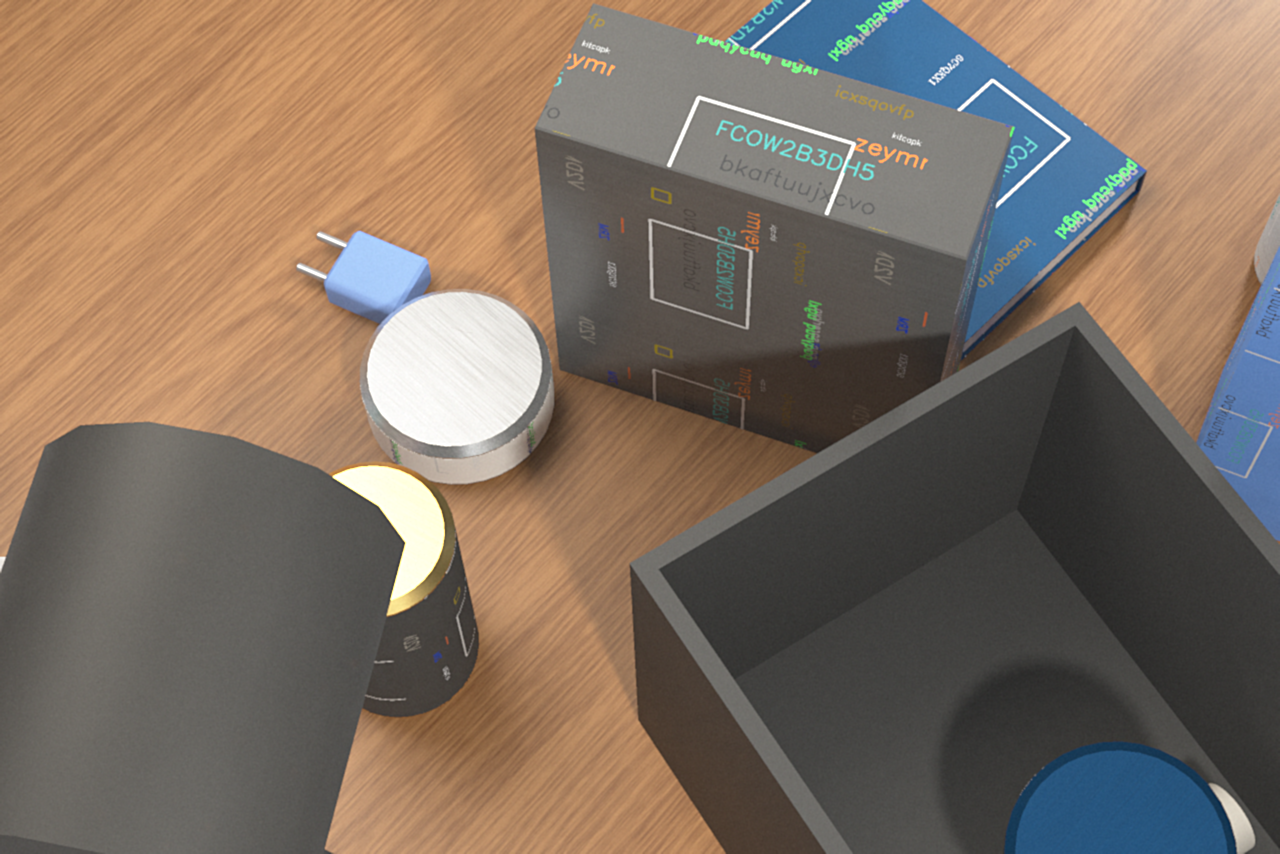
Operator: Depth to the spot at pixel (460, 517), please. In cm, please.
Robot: 100.4 cm
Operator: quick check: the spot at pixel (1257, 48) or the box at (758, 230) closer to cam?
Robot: the box at (758, 230)
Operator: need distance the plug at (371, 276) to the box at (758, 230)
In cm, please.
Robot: 24.1 cm
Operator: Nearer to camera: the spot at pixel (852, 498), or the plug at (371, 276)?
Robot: the spot at pixel (852, 498)
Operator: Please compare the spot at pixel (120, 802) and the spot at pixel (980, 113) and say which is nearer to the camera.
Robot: the spot at pixel (120, 802)
